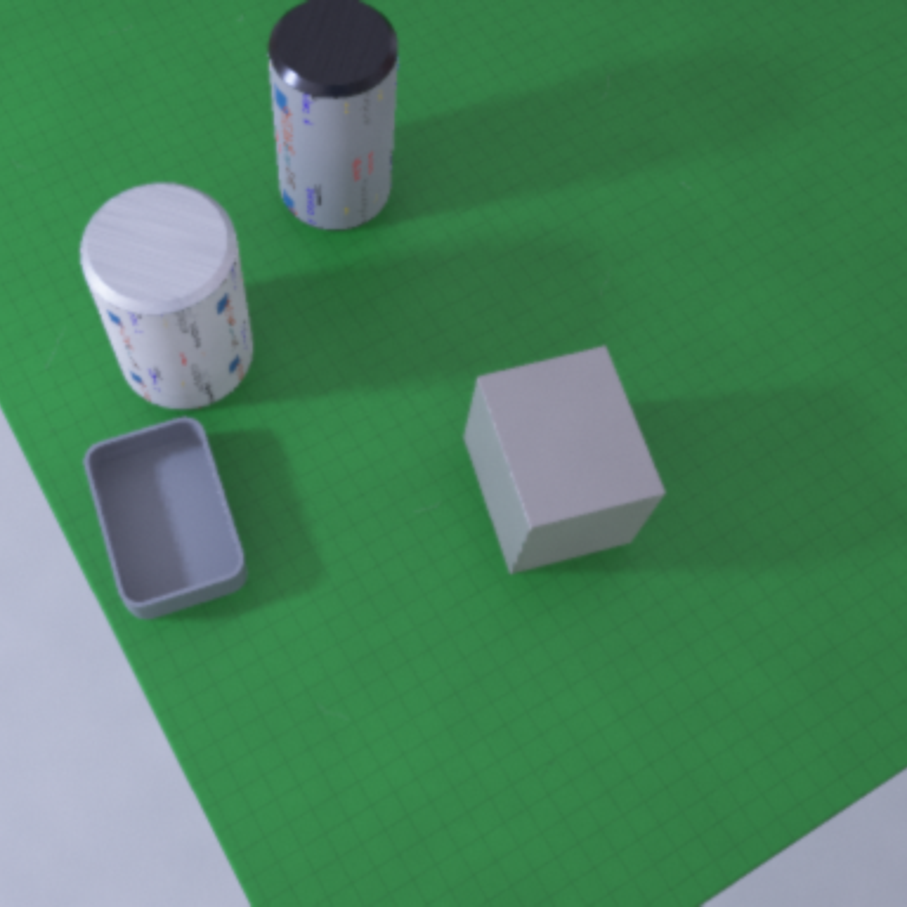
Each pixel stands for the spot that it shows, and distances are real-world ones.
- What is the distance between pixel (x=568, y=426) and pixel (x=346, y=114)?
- 193 mm
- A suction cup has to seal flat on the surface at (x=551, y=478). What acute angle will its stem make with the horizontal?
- 90 degrees
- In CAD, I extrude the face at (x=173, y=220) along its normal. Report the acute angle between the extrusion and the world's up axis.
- 0 degrees
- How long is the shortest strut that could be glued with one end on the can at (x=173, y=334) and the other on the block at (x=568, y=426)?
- 125 mm
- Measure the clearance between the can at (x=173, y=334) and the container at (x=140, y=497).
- 14 mm
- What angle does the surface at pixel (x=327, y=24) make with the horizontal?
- 0 degrees
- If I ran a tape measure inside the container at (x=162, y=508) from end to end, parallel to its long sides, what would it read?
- 88 mm
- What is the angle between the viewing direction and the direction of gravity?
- 24 degrees
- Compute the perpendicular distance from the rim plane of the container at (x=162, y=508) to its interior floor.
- 21 mm
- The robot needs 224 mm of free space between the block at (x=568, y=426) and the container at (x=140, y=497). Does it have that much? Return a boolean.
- false
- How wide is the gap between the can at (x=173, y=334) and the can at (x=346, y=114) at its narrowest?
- 69 mm
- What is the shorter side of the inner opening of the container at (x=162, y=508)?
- 59 mm
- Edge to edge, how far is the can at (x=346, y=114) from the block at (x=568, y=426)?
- 145 mm
